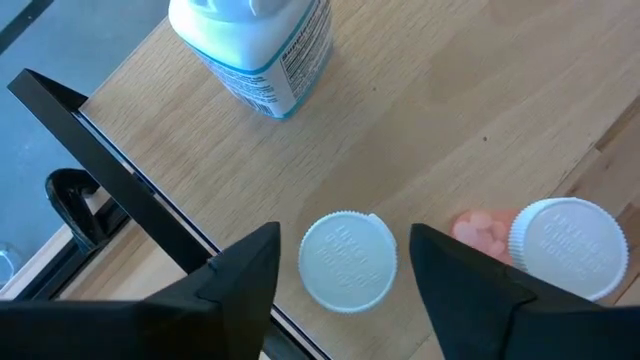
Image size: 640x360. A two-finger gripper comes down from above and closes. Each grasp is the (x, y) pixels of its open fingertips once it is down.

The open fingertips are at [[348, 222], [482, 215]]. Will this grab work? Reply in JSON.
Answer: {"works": false, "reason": "finger_hits_object"}

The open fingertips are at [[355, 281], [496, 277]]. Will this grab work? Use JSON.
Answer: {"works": false, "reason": "finger_hits_object"}

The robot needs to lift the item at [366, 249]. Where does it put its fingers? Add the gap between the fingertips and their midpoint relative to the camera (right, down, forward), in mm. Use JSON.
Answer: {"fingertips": [[281, 249], [414, 251]], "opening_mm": 47, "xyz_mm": [9, 24, 115]}

